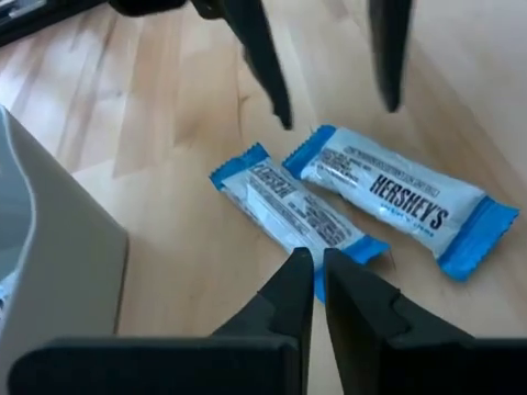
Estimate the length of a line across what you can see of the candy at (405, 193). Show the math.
True size: about 8.9 cm
Endpoints: (313, 134), (491, 248)
Size in pixels = sqrt((491 - 313)^2 + (248 - 134)^2) = 211 px
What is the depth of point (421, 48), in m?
0.205
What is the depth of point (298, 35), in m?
0.250
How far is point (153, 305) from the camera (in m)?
0.162
